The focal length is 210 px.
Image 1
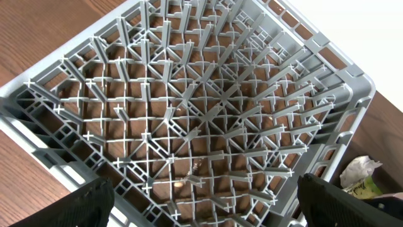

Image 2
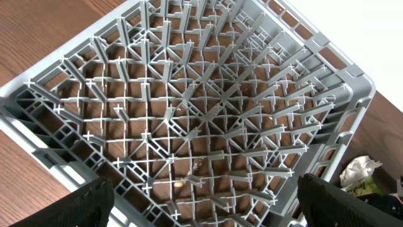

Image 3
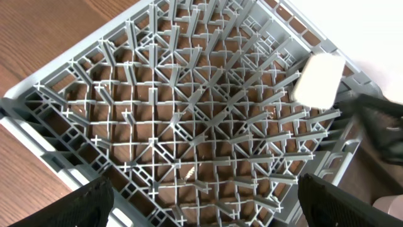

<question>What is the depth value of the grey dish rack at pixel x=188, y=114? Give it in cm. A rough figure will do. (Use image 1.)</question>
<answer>It's 41 cm away.</answer>
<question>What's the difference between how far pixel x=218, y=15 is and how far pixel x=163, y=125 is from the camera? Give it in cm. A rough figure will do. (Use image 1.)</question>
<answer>Approximately 8 cm.</answer>
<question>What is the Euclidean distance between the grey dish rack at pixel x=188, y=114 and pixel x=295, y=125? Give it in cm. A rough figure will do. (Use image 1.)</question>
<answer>My estimate is 24 cm.</answer>
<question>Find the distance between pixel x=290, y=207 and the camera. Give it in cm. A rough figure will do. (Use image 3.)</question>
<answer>Estimated at 36 cm.</answer>
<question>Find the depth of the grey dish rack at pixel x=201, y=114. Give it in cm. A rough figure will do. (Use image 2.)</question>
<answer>Maybe 41 cm.</answer>
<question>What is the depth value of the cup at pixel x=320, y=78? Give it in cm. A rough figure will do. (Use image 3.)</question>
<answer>Roughly 37 cm from the viewpoint.</answer>
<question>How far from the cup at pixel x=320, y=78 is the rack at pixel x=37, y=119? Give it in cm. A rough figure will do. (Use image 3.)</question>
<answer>About 49 cm, straight-line.</answer>
